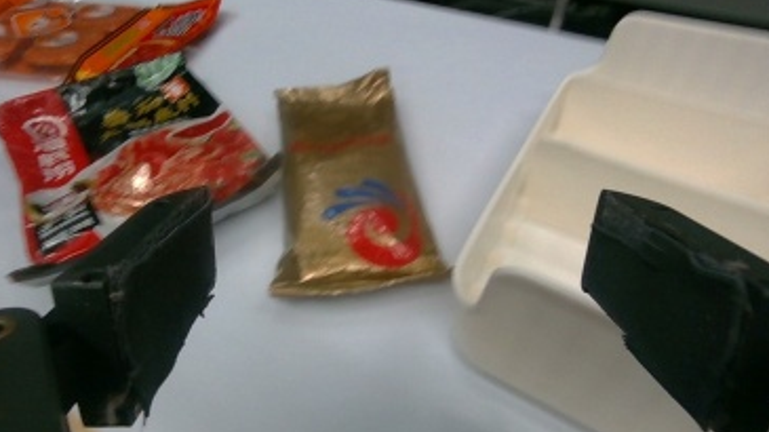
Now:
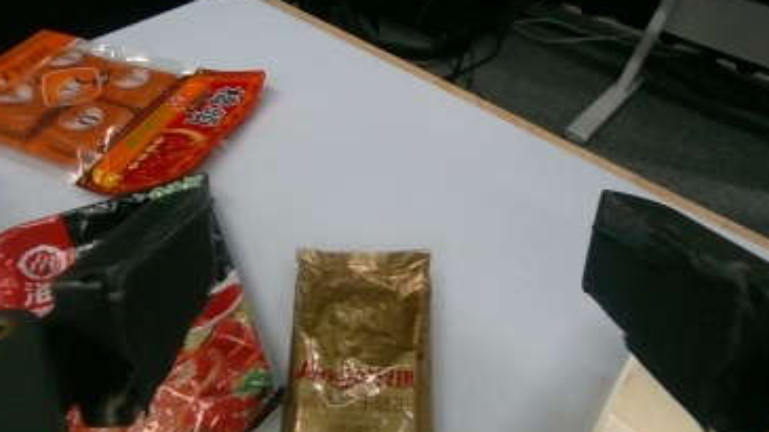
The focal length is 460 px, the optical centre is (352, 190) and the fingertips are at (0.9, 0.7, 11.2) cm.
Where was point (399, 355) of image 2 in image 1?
[375, 129]
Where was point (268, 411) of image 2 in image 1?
[270, 171]
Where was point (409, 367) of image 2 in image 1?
[385, 133]
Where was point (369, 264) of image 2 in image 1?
[338, 92]
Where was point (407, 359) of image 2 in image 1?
[382, 130]
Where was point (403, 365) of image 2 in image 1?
[379, 133]
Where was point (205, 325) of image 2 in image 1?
[204, 135]
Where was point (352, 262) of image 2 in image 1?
[324, 94]
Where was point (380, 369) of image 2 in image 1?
[361, 138]
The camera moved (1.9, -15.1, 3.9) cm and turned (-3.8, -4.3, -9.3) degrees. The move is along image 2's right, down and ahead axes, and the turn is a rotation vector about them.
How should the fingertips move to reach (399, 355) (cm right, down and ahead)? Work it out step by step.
Same point in image 1: (375, 129)
Lens distortion: small
Without the rotation = (375, 129) rotated by (3.8, 4.3, 9.3) degrees = (422, 105)
Shift in y = 105 - 355 = -250 px
Pixels from centre = 105 - 190 = -85 px
Depth = (focal length * move down - pixels from centre * move ahead) / shift = (460 * (-15.1) - (-85) * 3.9) / (-250) = (-6946 - (-331.5)) / (-250) = -6614.5 / (-250) = 26.5 cm
Right of the camera = (x - centre x) * depth / focal length = (399 - 352) * 26.5 / 460 = 2.7 cm
Down from the camera = (y - centre y) * depth / focal length = (355 - 190) * 26.5 / 460 = 9.5 cm
Offset = (right, down, depth) - fingertips = (2.7, 9.5, 26.5) - (0.9, 0.7, 11.2) = (1.8, 8.8, 15.3) cm
Between the fingers? no
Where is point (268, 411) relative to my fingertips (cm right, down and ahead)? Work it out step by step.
Same point in image 1: (270, 171)
Lens distortion: small
Without the rotation = (270, 171) rotated by (3.8, 4.3, 9.3) degrees = (311, 131)
Shift in y = 131 - 411 = -280 px
Pixels from centre = 131 - 190 = -59 px
Depth = (focal length * move down - pixels from centre * move ahead) / shift = (460 * (-15.1) - (-59) * 3.9) / (-280) = (-6946 - (-230.1)) / (-280) = -6715.9 / (-280) = 24.0 cm
Right of the camera = (x - centre x) * depth / focal length = (268 - 352) * 24.0 / 460 = -4.4 cm
Down from the camera = (y - centre y) * depth / focal length = (411 - 190) * 24.0 / 460 = 11.5 cm
Offset = (right, down, depth) - fingertips = (-4.4, 11.5, 24.0) - (0.9, 0.7, 11.2) = (-5.3, 10.8, 12.8) cm
Between the fingers? no
